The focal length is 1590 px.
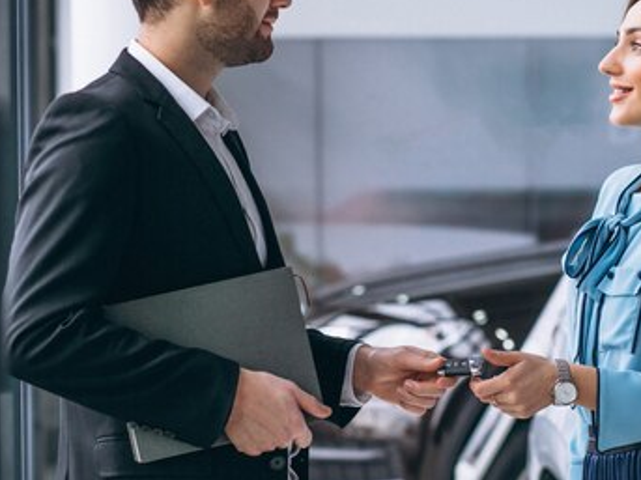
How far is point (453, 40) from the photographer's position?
764cm

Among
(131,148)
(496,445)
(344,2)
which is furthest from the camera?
(344,2)

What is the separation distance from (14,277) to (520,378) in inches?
25.3

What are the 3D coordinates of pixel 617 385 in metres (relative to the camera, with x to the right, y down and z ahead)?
(0.38, 0.19, 2.05)

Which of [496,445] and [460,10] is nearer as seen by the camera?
[496,445]

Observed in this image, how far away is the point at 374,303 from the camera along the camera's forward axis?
5535 millimetres

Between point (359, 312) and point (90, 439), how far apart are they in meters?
3.54

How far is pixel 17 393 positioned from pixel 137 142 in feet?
4.91

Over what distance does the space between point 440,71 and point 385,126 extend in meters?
0.37

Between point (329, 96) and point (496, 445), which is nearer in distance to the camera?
point (496, 445)

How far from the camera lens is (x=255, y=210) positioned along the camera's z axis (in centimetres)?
215

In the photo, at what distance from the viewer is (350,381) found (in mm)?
2333

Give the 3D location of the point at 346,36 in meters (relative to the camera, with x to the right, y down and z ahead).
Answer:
(0.12, -0.97, 7.59)

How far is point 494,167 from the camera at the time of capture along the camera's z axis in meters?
7.66

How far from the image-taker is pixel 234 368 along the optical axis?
1.93 meters

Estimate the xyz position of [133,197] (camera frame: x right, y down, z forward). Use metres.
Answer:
(-0.23, -0.05, 1.95)

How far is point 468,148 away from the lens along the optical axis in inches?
302

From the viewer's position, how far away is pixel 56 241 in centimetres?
190

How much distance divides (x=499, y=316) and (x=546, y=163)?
8.30 feet

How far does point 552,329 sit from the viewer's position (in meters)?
3.89

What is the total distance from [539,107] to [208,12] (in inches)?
224

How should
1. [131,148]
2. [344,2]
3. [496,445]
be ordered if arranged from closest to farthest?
1. [131,148]
2. [496,445]
3. [344,2]

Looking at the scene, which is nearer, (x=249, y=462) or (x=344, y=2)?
(x=249, y=462)
